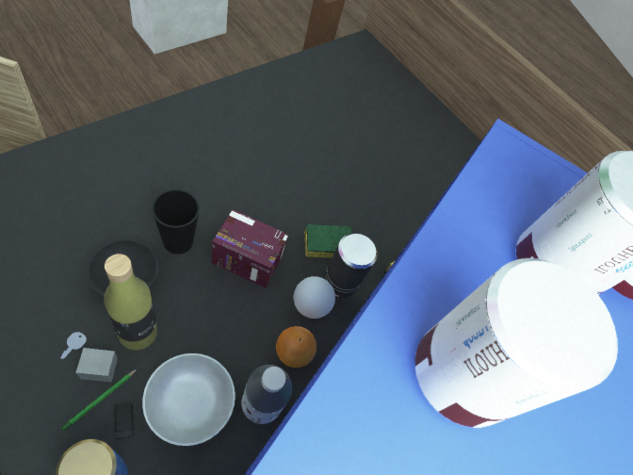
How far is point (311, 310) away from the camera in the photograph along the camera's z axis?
2.625ft

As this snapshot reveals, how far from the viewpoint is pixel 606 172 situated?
0.329 meters

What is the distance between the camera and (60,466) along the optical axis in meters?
0.557

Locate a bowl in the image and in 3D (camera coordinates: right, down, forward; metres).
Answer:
(188, 399), at (-0.193, 0.244, 0.735)

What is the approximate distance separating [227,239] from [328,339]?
0.240 m

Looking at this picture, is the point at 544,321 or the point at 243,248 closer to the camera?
the point at 544,321

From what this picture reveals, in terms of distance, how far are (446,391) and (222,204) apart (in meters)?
0.693

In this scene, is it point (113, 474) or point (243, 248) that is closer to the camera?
point (113, 474)

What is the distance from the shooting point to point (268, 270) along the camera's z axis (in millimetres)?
801

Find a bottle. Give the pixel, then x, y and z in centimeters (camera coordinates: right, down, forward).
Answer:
(266, 394), at (-6.6, 20.5, 63.8)

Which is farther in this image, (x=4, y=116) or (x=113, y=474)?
(x=4, y=116)

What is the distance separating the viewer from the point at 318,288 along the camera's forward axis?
0.800 metres

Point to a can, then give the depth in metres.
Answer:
(350, 264), 0.779 metres

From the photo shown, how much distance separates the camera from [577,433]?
34.8 centimetres

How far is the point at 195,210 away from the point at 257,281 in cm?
16.1

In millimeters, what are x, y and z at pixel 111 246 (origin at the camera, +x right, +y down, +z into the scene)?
(-345, 15, 816)

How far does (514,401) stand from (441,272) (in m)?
0.137

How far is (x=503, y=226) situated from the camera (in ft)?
1.417

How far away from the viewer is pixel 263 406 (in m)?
0.648

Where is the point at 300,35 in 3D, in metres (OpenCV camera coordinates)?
(-0.070, -0.901, 2.187)
